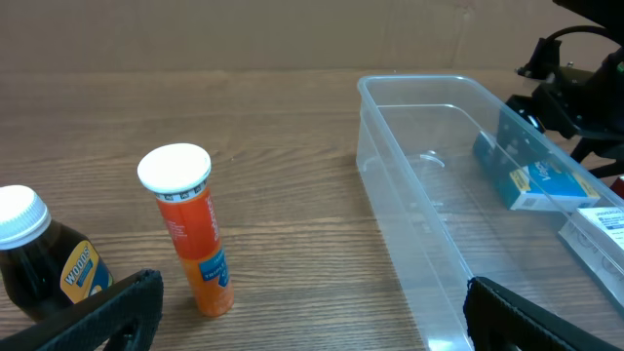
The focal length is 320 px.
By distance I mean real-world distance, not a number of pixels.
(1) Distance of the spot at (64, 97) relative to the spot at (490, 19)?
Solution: 722 mm
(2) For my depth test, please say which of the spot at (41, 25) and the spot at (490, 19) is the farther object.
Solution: The spot at (490, 19)
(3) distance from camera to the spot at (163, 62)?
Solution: 547 mm
